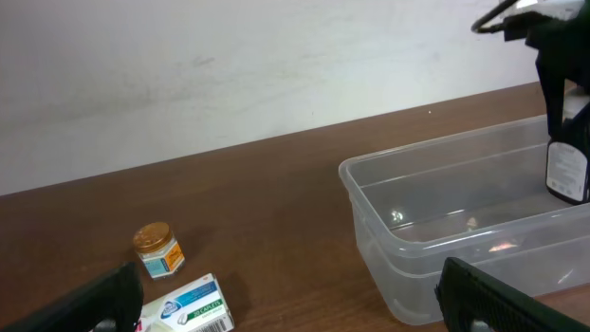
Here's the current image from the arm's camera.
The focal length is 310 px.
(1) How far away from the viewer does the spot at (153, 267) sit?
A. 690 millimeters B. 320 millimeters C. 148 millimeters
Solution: B. 320 millimeters
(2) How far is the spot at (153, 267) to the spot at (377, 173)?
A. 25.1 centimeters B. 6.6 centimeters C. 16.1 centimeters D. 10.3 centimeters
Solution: A. 25.1 centimeters
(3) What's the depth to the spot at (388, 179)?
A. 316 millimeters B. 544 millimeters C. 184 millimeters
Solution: A. 316 millimeters
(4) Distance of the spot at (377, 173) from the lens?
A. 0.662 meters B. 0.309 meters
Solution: B. 0.309 meters
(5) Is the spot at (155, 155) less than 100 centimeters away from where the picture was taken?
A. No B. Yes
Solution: B. Yes
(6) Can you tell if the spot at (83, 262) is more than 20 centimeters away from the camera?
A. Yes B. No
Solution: A. Yes
